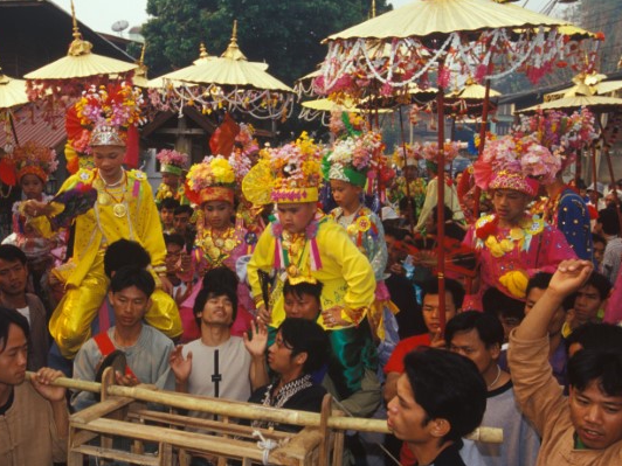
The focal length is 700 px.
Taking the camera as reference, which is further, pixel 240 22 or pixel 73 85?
pixel 240 22

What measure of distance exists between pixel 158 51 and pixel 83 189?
70.9 feet

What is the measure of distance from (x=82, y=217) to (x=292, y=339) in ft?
8.82

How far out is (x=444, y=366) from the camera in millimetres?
2634

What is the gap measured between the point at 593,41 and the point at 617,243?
319 centimetres

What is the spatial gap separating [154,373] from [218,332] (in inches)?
18.4

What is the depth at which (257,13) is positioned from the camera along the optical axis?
79.0ft

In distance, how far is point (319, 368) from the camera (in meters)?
4.14

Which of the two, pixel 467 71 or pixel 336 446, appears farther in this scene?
pixel 467 71

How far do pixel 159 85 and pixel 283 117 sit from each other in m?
2.83

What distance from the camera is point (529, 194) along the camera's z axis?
5978 mm

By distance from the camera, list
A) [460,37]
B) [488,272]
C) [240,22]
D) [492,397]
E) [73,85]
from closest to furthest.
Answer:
[492,397], [460,37], [488,272], [73,85], [240,22]

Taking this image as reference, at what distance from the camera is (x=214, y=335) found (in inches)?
174

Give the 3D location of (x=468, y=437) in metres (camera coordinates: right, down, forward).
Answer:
(0.59, 0.77, 2.72)

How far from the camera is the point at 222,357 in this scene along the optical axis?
4.35 meters

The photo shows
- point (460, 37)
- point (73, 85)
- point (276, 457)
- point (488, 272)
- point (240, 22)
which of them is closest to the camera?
point (276, 457)

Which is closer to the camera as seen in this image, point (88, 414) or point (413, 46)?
point (88, 414)

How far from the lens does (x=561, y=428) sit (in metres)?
2.87

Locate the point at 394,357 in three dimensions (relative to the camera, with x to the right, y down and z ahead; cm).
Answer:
(56, 85, 485)

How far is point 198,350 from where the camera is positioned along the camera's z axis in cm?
436

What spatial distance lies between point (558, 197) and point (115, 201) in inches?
163

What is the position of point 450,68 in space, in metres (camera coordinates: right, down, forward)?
(0.97, -1.15, 4.97)

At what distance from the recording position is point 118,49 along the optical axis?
20.2 metres
